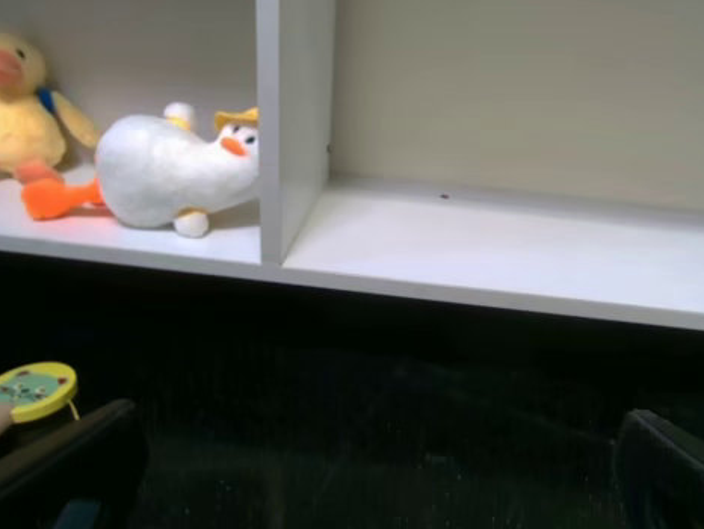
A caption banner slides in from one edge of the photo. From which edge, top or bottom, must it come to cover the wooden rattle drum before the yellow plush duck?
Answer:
Bottom.
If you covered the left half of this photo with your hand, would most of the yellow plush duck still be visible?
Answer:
No.
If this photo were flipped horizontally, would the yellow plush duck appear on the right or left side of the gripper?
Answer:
Right.
